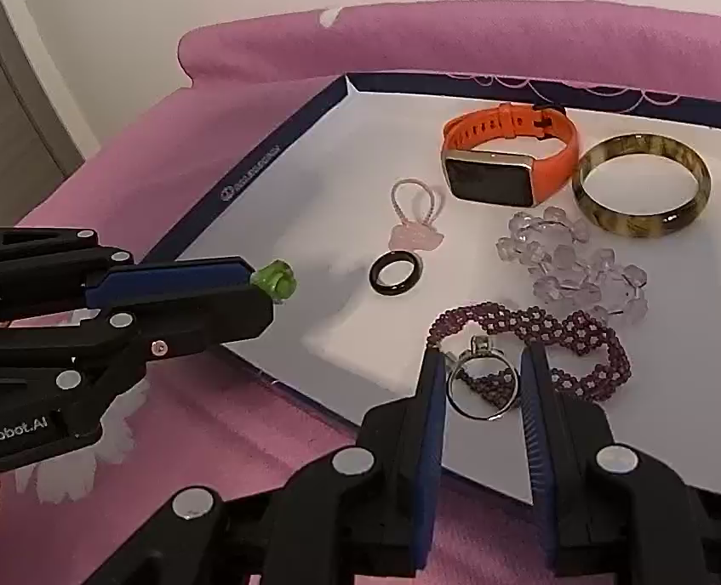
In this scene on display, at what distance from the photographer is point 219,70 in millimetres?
525

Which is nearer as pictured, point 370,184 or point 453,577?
point 453,577

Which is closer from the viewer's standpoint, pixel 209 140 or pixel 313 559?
pixel 313 559

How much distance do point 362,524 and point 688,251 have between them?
0.17 meters

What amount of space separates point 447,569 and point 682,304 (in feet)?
0.40

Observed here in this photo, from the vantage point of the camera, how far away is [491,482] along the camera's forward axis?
15.1 centimetres

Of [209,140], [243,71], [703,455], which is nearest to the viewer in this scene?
[703,455]

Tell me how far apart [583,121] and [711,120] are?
6.3 centimetres

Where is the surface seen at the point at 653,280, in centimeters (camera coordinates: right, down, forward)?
(10.6, -0.3, 17.0)

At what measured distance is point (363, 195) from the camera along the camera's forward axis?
267 millimetres

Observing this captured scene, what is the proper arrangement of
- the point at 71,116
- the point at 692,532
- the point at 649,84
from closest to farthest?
the point at 692,532, the point at 649,84, the point at 71,116

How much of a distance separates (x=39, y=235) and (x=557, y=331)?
19.7cm

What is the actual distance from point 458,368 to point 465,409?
0.052 ft

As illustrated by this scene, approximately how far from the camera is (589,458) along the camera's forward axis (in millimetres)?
78

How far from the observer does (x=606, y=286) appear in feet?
0.56

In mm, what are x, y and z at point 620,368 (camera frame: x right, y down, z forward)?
(80, 26, 148)

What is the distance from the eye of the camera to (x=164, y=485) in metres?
0.20

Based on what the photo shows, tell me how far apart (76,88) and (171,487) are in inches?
50.84

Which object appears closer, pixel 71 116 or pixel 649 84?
pixel 649 84

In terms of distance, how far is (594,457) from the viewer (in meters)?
0.07

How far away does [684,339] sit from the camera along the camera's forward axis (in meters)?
0.15

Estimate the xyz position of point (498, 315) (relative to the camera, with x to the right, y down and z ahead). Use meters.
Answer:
(0.049, 0.008, 0.181)

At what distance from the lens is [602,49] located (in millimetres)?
252
